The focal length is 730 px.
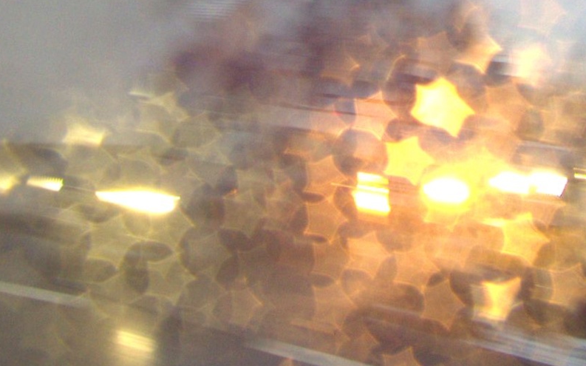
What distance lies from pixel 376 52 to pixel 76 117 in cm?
1947

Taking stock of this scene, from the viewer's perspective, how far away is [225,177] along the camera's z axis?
22.9 feet

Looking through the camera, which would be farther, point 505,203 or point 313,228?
point 505,203

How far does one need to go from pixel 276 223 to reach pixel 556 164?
12.7 m

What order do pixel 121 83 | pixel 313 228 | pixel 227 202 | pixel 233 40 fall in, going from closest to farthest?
pixel 227 202 → pixel 313 228 → pixel 121 83 → pixel 233 40

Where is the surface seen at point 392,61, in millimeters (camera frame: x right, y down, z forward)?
(4365, -5081, 31281)

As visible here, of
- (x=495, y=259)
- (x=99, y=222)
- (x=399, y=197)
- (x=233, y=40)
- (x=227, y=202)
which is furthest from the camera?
(x=233, y=40)

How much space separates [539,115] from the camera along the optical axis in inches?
2193

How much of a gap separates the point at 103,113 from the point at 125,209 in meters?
10.1

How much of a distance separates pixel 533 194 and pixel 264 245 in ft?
35.7

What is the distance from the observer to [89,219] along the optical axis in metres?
6.41

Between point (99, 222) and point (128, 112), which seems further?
point (128, 112)

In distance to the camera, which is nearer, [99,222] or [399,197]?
[99,222]

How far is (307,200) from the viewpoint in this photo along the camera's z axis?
7.92 metres

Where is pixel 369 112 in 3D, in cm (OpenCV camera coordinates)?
(335, -298, 3156)

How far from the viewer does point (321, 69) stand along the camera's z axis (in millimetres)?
34008

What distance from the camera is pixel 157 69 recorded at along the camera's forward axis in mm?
16969

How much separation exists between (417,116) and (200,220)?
85.1ft

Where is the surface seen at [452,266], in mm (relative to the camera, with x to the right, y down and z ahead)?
(1425, 713, 6420)

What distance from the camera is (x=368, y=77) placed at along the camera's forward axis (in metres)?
31.4

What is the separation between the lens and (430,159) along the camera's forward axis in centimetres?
1123

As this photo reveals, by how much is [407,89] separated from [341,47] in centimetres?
503

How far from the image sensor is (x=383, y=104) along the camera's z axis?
101ft
